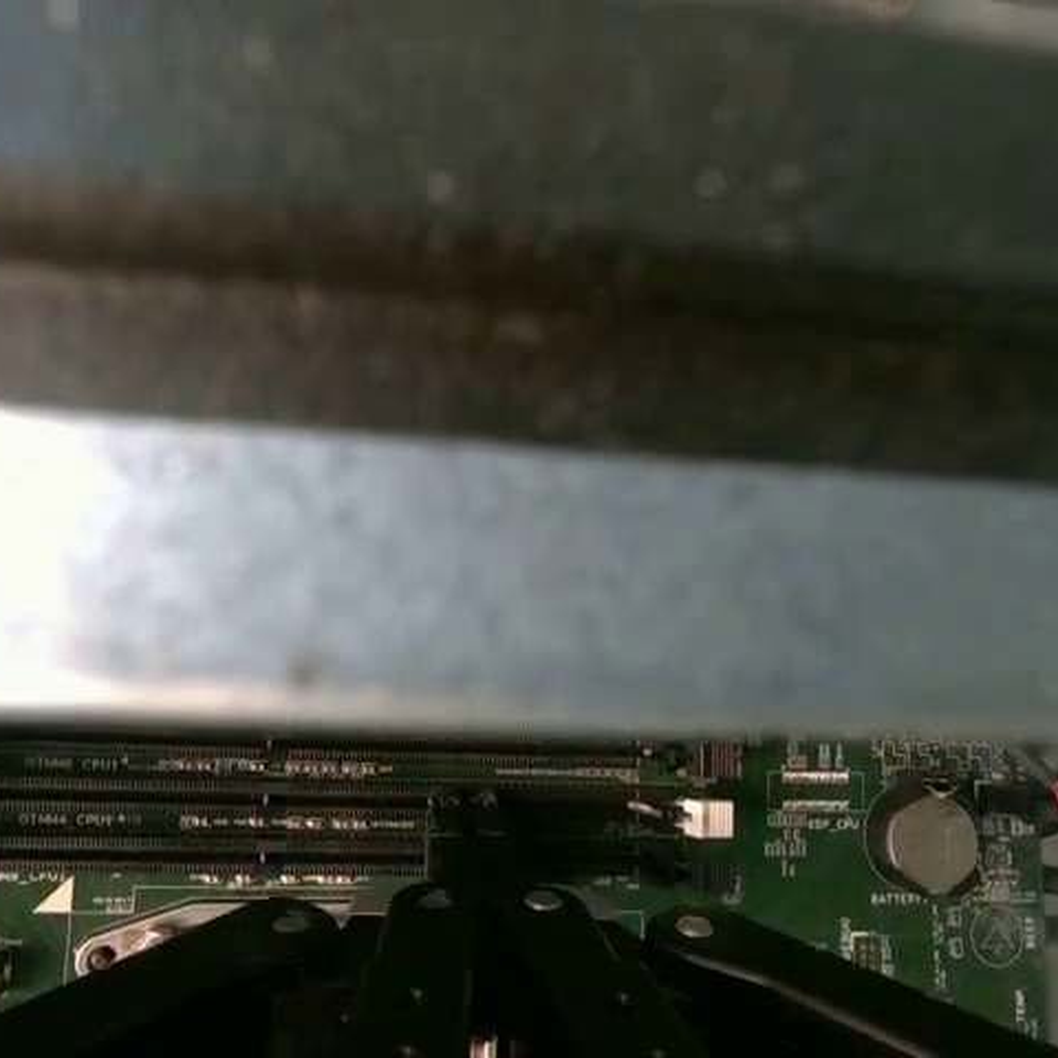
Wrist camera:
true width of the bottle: No bottle in this image
